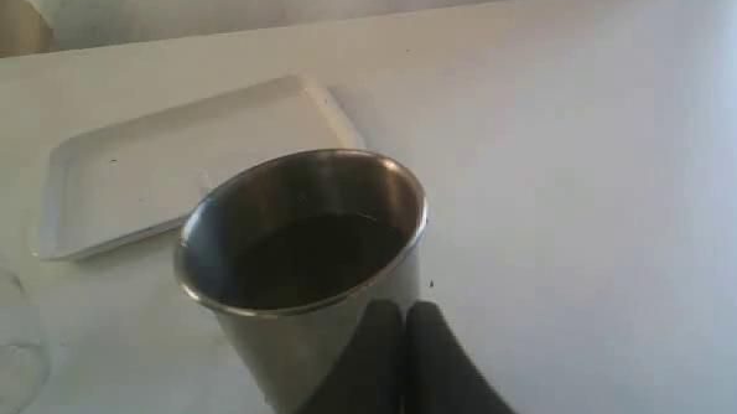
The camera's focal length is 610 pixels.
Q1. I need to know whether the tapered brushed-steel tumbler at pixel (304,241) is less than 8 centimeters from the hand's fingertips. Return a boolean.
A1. False

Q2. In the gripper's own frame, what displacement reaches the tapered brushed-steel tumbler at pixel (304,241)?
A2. 3.9 centimeters left; 3.4 centimeters down; 13.9 centimeters forward

